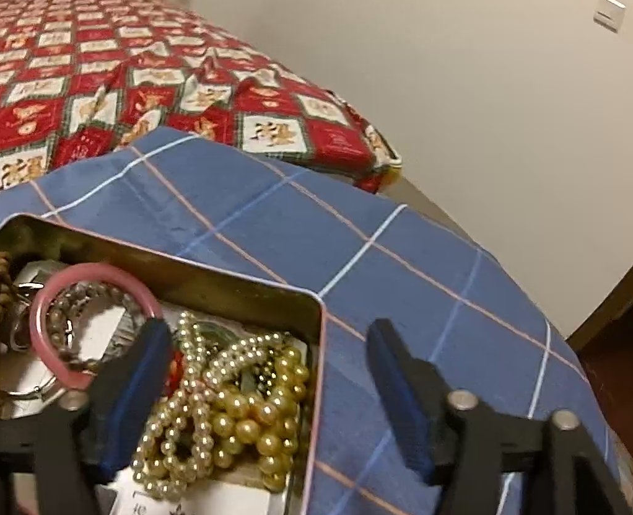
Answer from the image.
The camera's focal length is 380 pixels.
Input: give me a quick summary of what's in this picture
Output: A robot gripper is over an open metal tin of beaded jewelry and a pink bangle on a blue plaid cloth, with a red patterned bedspread and a pale wall behind.
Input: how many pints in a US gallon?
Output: 8 pints
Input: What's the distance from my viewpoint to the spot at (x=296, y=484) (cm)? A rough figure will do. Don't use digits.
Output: Fourteen centimetres.
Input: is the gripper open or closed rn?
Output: The gripper is open, with its jaws apart.
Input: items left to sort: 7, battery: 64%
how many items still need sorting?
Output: There are 7 items left to sort.
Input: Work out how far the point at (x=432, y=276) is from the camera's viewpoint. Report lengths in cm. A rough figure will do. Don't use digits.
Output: Thirty-one centimetres.
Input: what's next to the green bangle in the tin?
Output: The bangle is pink, not green; beads are next to it.
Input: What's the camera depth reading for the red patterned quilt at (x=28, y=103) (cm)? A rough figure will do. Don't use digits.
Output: Thirty-two centimetres.
